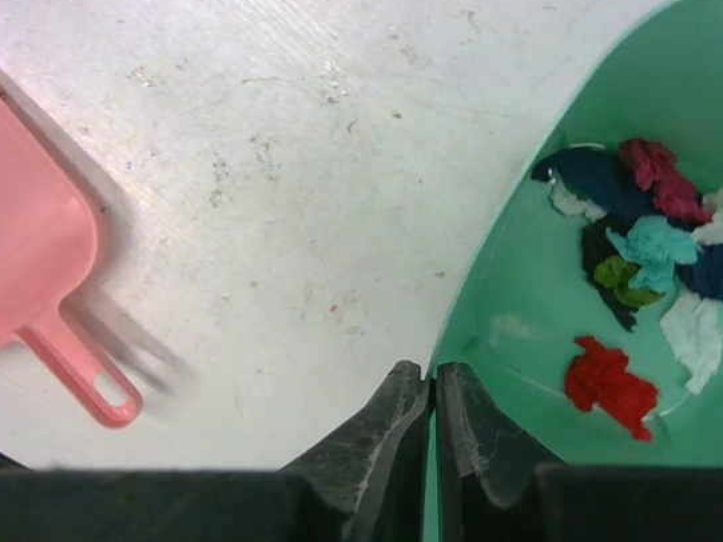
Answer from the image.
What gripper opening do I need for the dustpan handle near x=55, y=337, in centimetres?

3 cm.

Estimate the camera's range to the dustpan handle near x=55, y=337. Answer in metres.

0.33 m.

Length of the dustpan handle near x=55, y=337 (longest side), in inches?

3 in.

